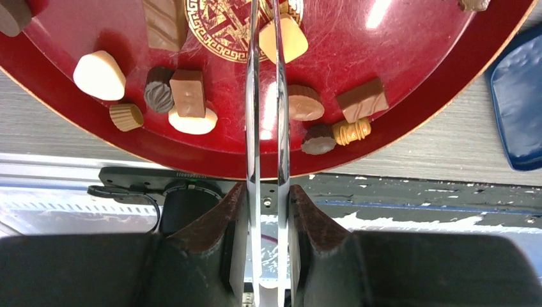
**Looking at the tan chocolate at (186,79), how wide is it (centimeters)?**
roughly 2.3 centimeters

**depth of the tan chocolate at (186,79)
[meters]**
roughly 0.187 meters

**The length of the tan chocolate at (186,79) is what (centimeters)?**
roughly 3.6 centimeters

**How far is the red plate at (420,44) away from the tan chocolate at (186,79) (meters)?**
roughly 0.159 meters

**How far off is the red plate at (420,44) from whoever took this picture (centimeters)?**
roughly 18.3 centimeters

